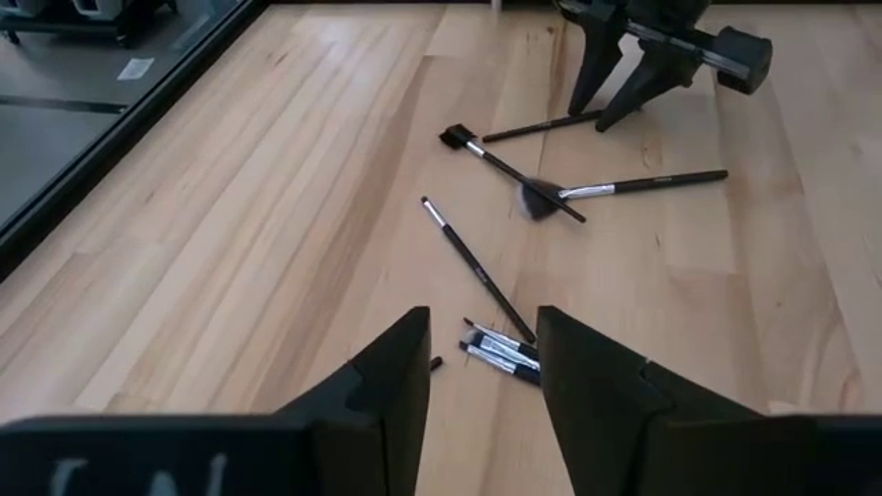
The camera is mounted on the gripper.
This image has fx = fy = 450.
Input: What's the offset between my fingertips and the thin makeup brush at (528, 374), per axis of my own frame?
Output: 3.6cm to the right, then 9.4cm down, then 11.5cm forward.
